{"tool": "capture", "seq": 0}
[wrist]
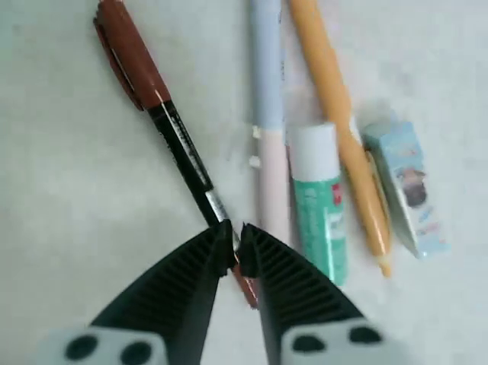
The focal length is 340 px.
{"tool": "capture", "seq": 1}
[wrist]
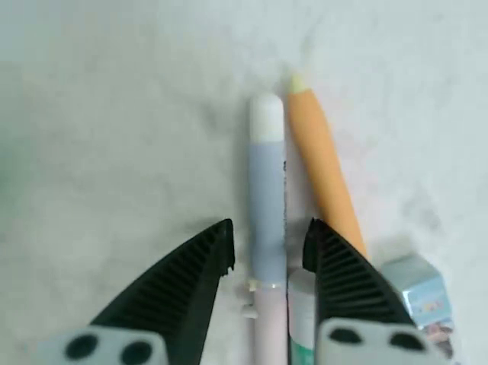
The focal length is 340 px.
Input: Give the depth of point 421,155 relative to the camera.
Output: The camera's distance to point 421,155 comes out to 120 millimeters.
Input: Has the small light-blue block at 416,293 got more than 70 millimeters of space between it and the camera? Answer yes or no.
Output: yes
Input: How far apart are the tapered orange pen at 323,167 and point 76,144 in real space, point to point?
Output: In the real scene, the tapered orange pen at 323,167 and point 76,144 are separated by 82 millimeters, point to point.
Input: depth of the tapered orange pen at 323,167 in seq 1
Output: From the lens, the tapered orange pen at 323,167 in seq 1 is about 116 millimeters away.
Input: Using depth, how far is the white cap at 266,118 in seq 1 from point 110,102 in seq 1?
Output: The white cap at 266,118 in seq 1 and point 110,102 in seq 1 are 51 millimeters apart.
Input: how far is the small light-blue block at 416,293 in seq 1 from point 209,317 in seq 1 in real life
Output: The real-world distance between point 209,317 in seq 1 and the small light-blue block at 416,293 in seq 1 is approximately 70 millimeters.
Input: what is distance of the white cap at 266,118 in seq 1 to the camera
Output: From the lens, the white cap at 266,118 in seq 1 is about 112 millimeters away.
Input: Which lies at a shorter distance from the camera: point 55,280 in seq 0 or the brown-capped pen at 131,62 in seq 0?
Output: Of the two, point 55,280 in seq 0 and the brown-capped pen at 131,62 in seq 0, the one nearest the camera is the brown-capped pen at 131,62 in seq 0.
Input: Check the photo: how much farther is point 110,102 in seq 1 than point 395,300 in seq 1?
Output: How much farther point 110,102 in seq 1 is than point 395,300 in seq 1 from the camera: 23 millimeters.
